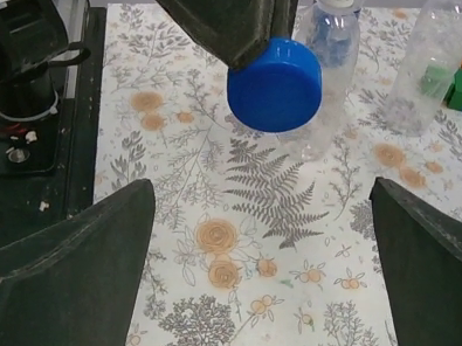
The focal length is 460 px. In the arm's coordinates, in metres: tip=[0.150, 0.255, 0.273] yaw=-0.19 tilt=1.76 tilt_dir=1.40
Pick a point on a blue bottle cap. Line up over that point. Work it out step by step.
Blue bottle cap: pixel (275, 92)
Where the gripper would land: below the picture
Gap right in the picture ≈ -0.001 m
Gap up in the picture ≈ 0.010 m
Picture right, in the arm's axes = (cos(yaw), sin(yaw)) = (cos(-0.19), sin(-0.19)) = (0.982, -0.189)
Picture up, in the arm's axes = (-sin(yaw), cos(yaw)) = (0.189, 0.982)
Move = gap right · picture right + gap up · picture up = -0.001 · (0.982, -0.189) + 0.010 · (0.189, 0.982) = (0.001, 0.010) m
Target = tip + move = (0.150, 0.255) + (0.001, 0.010) = (0.151, 0.265) m
Length of the move = √(0.001² + 0.010²) = 0.010 m
Lined up already (within 0.02 m)? 0.010 < 0.02, so yes
